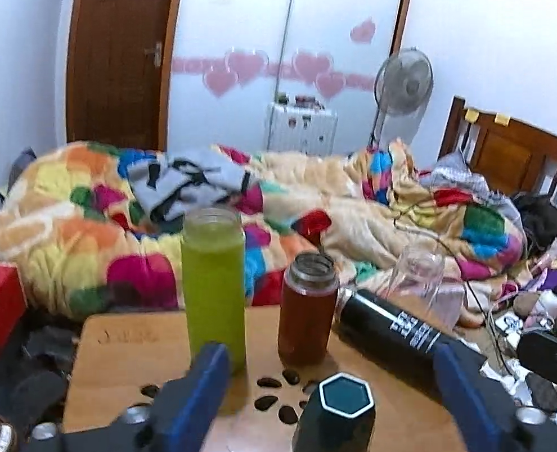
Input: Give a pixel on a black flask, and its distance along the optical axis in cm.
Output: (x=396, y=335), 37.3 centimeters
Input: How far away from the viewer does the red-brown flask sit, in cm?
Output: About 35.1 centimeters
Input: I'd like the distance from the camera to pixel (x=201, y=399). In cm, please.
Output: About 8.2 centimeters
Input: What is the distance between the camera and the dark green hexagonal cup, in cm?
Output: About 23.0 centimeters
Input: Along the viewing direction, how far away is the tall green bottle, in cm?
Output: About 31.6 centimeters
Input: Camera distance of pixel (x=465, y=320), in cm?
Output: About 73.0 centimeters
